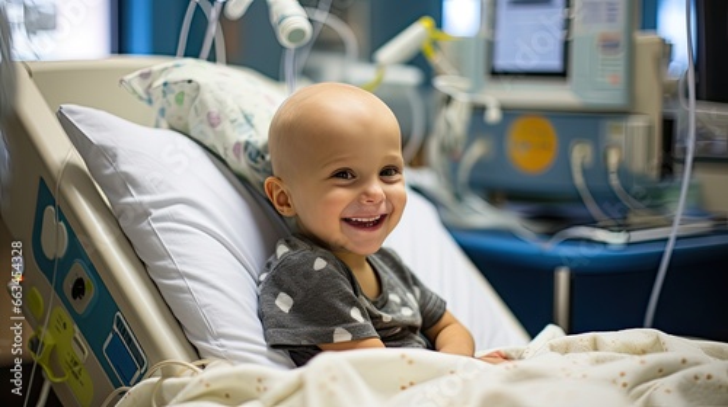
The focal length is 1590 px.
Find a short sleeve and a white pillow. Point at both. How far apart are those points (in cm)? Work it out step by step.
Short sleeve: pixel (310, 303), depth: about 175.7 cm
White pillow: pixel (187, 227), depth: about 183.3 cm
Difference in the image plane: about 16.7 cm
Depth difference = 183.3 - 175.7 = 7.6 cm
Straight-line distance = sqrt(difference in the image plane^2 + depth difference^2) = sqrt(16.7^2 + 7.6^2) = 18.3 cm
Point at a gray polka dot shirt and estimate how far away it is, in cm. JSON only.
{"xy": [339, 301], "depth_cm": 176.0}
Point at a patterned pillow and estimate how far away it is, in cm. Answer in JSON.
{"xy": [214, 108], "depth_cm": 196.9}
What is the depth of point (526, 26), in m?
2.68
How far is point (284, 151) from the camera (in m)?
1.82
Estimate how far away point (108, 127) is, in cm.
186.7
